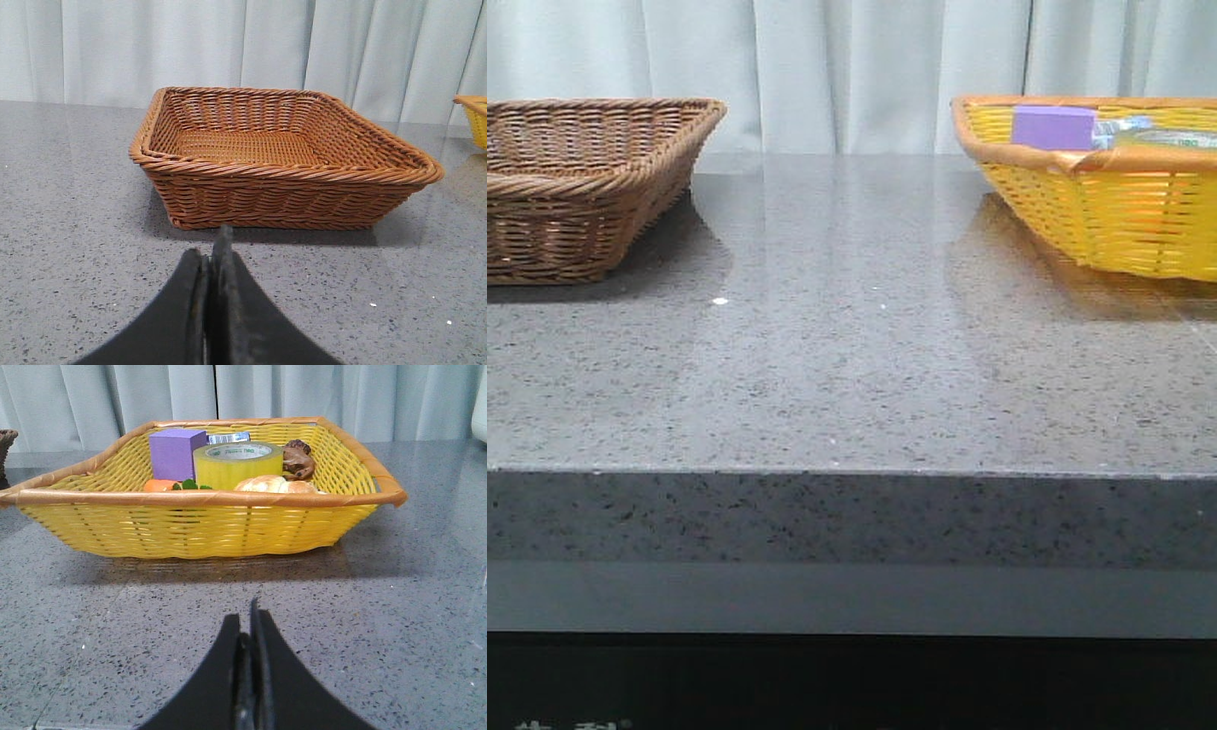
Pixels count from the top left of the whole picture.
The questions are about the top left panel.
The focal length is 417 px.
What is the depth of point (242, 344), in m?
0.07
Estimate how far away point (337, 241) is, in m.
0.34
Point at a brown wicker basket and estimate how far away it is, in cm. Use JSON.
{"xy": [282, 157], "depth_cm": 50.1}
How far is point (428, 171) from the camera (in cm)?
31.3
